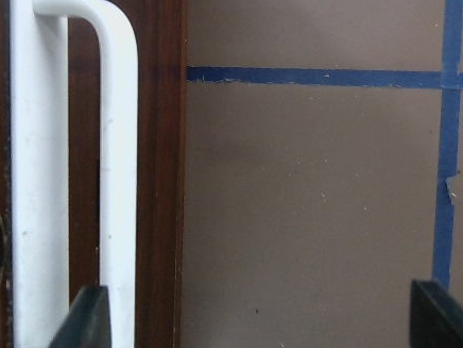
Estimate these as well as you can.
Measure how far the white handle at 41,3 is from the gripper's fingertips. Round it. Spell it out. Twelve centimetres
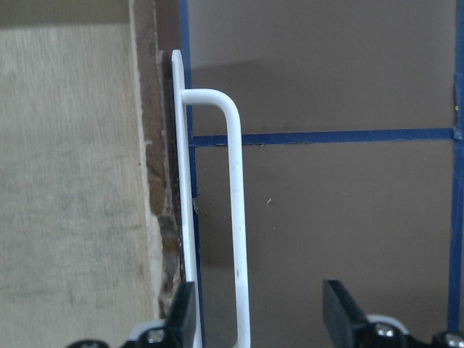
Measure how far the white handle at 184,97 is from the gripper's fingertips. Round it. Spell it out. Eleven centimetres
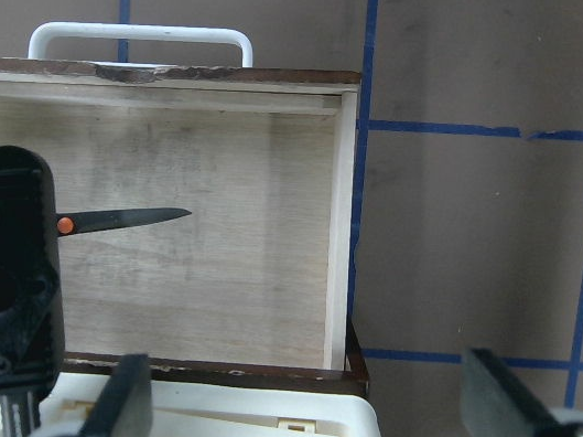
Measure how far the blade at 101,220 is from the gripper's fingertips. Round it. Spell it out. Twenty centimetres
